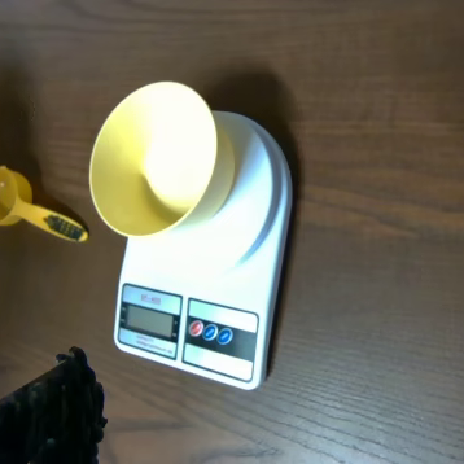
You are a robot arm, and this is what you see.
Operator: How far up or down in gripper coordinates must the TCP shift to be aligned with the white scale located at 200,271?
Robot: Down: 10.4 cm.
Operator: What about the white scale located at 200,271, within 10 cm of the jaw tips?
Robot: No.
